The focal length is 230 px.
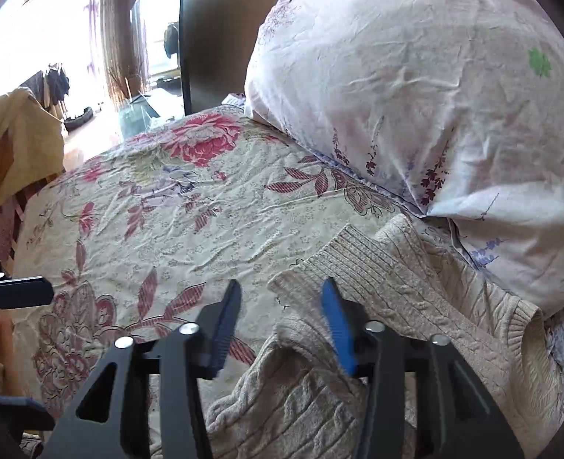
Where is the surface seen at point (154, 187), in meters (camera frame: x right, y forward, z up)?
(-0.139, 0.217, 0.045)

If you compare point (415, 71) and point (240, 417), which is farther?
point (415, 71)

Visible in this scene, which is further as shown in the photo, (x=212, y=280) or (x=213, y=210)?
(x=213, y=210)

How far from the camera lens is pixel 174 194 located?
21.1 cm

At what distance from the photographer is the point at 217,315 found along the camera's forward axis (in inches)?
3.38

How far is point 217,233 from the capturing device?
18.4cm

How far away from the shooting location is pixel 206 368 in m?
0.061

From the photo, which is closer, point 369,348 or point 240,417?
point 369,348

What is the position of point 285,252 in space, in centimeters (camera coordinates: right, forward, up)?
(0.3, 17.5, -1.8)

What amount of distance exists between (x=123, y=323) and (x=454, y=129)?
0.279m

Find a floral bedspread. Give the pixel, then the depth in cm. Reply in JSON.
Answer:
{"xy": [180, 216], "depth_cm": 19.2}

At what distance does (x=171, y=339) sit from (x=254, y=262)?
0.102 m

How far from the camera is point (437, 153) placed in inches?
5.63

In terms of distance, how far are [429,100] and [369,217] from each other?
0.389ft

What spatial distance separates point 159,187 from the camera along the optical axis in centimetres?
21.7

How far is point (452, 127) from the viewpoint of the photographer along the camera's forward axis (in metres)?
0.121

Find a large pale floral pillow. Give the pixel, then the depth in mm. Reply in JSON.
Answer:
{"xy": [411, 98], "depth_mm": 131}

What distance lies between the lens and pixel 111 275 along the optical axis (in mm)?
144

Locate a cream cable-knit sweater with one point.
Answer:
(386,319)

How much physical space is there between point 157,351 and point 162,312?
0.263 ft
